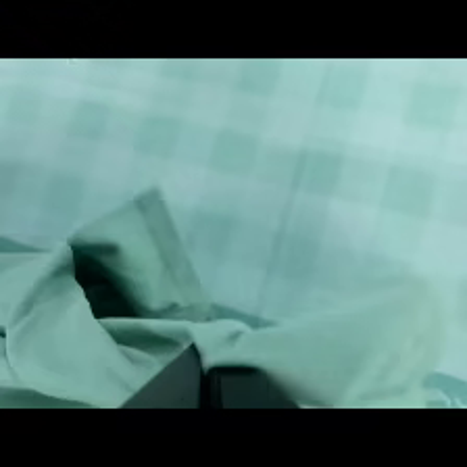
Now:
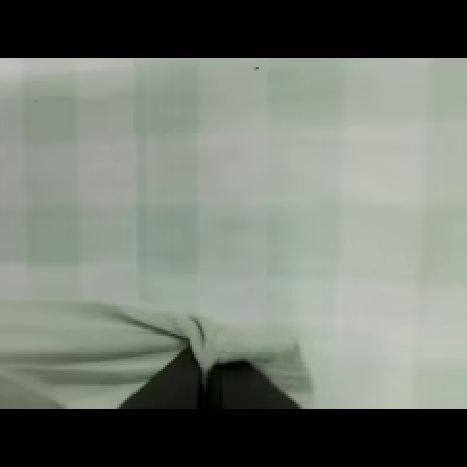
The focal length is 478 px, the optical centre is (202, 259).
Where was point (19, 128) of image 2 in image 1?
out of view
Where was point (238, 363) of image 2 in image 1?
on the gripper
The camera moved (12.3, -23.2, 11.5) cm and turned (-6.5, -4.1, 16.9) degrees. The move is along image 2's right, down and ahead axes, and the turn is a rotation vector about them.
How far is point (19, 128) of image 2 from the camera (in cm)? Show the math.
Match in image 1: out of view, so can't triangulate
Depth ≈ 31.7 cm
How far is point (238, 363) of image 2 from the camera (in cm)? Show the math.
Match in image 1: it moves with the camera, so can't triangulate
Depth ≈ 16.8 cm
